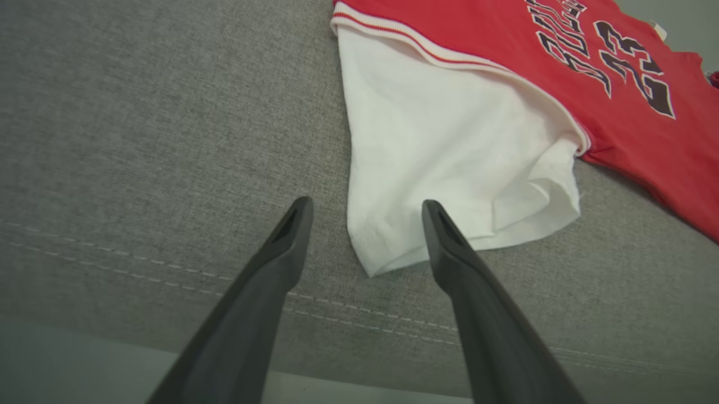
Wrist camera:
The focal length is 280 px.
Camera distance of the spot at pixel (455, 46) (millimetres)? Return JSON. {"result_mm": 153}
Tell me if the spot at pixel (210, 56) is nearer to the camera than 170 millimeters. Return JSON. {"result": true}
Check if the spot at pixel (117, 317) is closer to camera than the spot at pixel (544, 299). Return JSON. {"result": true}
In this photo, does the spot at pixel (578, 302) lie less than 220 millimeters from the point the shot was taken from? Return JSON. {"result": true}
